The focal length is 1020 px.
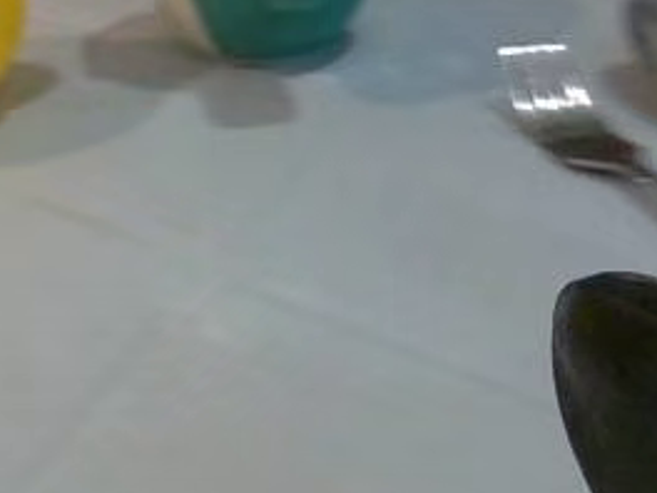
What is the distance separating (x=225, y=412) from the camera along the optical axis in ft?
0.686

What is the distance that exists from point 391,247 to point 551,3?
0.182 meters

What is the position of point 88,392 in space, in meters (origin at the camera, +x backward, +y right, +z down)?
(-0.213, -0.052, 0.032)

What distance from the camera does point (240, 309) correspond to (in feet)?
0.780

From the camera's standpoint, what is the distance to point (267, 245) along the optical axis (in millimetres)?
262

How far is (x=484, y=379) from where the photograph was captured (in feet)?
0.716

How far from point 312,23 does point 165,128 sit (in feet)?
0.205

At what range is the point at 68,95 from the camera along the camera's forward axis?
0.341 m

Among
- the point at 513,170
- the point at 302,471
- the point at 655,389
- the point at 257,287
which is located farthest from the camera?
the point at 513,170

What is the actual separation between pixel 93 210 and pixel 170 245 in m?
0.030

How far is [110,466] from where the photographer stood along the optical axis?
7.66 inches

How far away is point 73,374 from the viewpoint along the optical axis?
21.8cm

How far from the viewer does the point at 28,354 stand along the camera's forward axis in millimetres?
224

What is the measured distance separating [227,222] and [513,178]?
8.0cm

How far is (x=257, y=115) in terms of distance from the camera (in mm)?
325

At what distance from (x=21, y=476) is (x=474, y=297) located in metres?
0.111

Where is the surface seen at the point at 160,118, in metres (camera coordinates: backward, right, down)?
(-0.325, -0.055, -0.042)

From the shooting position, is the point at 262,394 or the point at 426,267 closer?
the point at 262,394

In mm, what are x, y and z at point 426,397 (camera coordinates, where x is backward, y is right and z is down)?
(-214, 19, 31)

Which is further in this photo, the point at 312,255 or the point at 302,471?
the point at 312,255

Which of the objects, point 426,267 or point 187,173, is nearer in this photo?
point 426,267

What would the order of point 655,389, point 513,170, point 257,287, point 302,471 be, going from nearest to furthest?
1. point 655,389
2. point 302,471
3. point 257,287
4. point 513,170
